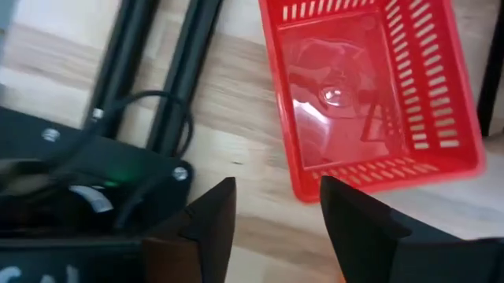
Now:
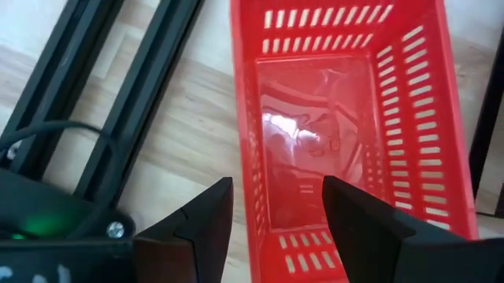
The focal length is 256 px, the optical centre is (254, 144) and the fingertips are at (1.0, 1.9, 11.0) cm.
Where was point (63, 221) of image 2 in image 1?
[139, 170]
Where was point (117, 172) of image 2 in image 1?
[175, 127]
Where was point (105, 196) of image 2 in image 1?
[168, 145]
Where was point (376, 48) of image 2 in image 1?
[384, 2]
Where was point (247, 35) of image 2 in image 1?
[270, 3]
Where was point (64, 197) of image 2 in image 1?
[138, 152]
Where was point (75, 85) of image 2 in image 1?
[134, 66]
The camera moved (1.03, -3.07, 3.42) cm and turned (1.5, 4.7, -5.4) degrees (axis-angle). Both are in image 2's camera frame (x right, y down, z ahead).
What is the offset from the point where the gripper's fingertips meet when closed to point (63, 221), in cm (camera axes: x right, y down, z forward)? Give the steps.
Match in image 1: (139, 170)
Lens distortion: small
Without the rotation = (139, 170) rotated by (-1.5, -4.7, 5.4) degrees = (110, 166)
Parallax in y = 166 - 221 = -55 px
Pixels from centre = 166 - 144 = 22 px
Depth = (focal length × move down - pixels from centre × move ahead) / parallax = (256 × (-3.07) - 22 × 3.42) / (-55) = (-785.92 - 75.24) / (-55) = -861.16 / (-55) = 15.7 cm
Right of the camera ≈ -11.9 cm
Down from the camera ≈ 4.8 cm
From the fingertips = (right, down, depth) - fingertips = (-11.9, 4.8, 15.7) - (1.0, 1.9, 11.0) = (-12.9, 2.9, 4.7) cm
Between the fingers? no
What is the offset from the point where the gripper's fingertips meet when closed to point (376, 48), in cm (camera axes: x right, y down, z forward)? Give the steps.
Match in image 1: (384, 2)
Lens distortion: small
Without the rotation = (384, 2) rotated by (-1.5, -4.7, 5.4) degrees = (369, 27)
Parallax in y = 27 - 48 = -21 px
Pixels from centre = 27 - 144 = -117 px
Depth = (focal length × move down - pixels from centre × move ahead) / parallax = (256 × (-3.07) - (-117) × 3.42) / (-21) = (-785.92 - (-400.14)) / (-21) = -385.78 / (-21) = 18.4 cm
Right of the camera = (x - centre x) × depth / focal length = (376 - 254) × 18.4 / 256 = 8.8 cm
Down from the camera = (y - centre y) × depth / focal length = (48 - 144) × 18.4 / 256 = -6.9 cm
From the fingertips = (right, down, depth) - fingertips = (8.8, -6.9, 18.4) - (1.0, 1.9, 11.0) = (7.8, -8.8, 7.4) cm
Between the fingers? no
